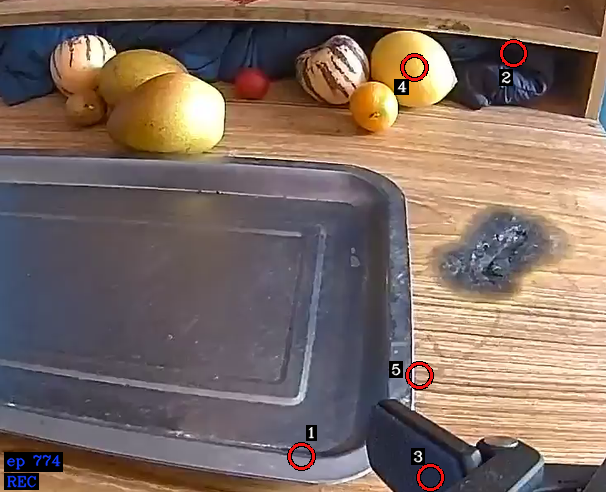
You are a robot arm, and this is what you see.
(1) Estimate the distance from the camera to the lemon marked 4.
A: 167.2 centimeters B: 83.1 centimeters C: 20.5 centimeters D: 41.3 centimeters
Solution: D
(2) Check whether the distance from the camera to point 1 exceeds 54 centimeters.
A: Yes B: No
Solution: B
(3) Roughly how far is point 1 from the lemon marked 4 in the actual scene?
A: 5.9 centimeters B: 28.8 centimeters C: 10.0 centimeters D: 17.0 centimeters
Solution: B
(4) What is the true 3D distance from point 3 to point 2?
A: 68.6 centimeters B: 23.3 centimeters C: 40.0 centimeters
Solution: C
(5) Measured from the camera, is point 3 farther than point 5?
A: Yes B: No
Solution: B
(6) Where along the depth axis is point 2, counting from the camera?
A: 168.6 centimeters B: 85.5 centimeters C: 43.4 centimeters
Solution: C
